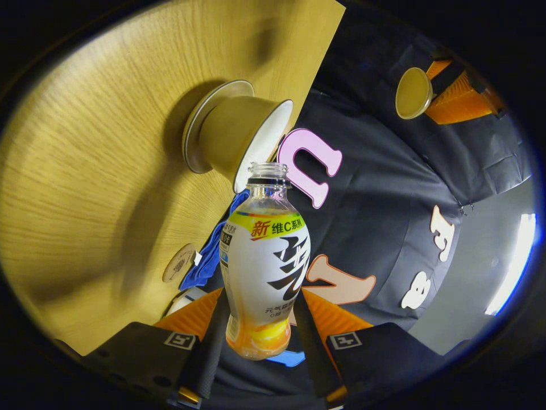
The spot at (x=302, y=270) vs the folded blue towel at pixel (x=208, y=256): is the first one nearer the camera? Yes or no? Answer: Yes
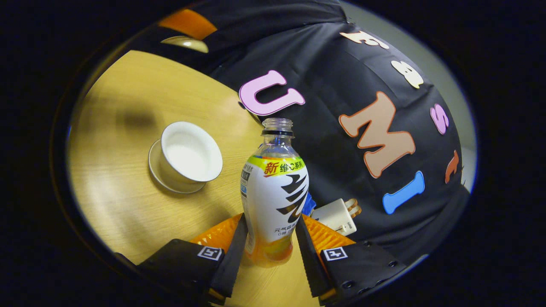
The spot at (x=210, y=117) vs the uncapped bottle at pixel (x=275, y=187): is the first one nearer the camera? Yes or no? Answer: No
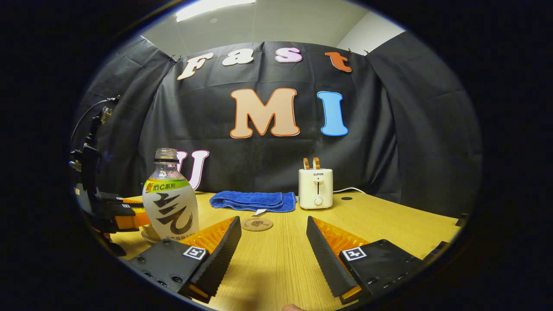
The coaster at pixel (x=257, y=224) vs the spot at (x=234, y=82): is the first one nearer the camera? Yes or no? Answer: Yes
